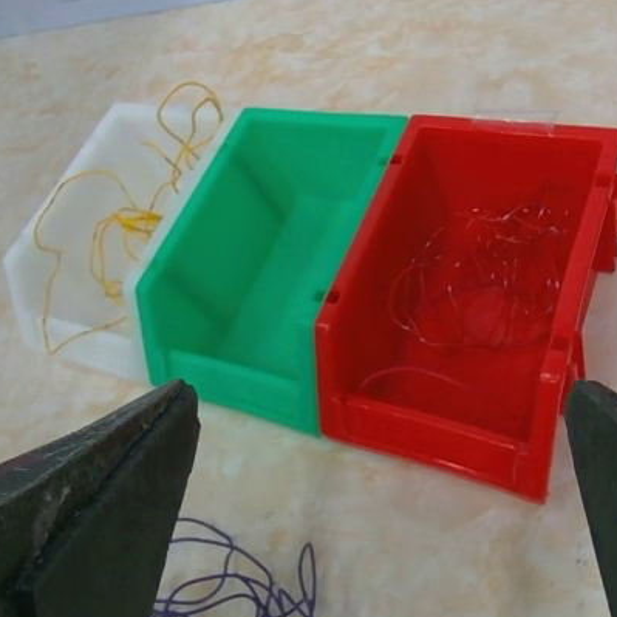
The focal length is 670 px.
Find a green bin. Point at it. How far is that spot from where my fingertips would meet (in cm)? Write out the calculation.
Where the fingertips would meet: at (384, 391), depth: about 14.9 cm
Green bin: at (272, 255), depth: about 46.2 cm
Forward = object depth - fingertip depth = 46.2 - 14.9 = 31.3 cm
Right of the fingertips: about -8.5 cm
Down from the fingertips: about -5.0 cm
Total distance = sqrt(forward^2 + right^2 + down^2) = sqrt(31.3^2 + (-8.5)^2 + (-5.0)^2) = 32.8 cm
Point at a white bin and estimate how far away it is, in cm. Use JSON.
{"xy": [64, 333], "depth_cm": 42.6}
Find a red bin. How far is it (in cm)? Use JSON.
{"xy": [520, 387], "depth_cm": 36.0}
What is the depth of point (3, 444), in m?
0.454
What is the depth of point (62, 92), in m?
0.674
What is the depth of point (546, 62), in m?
0.485
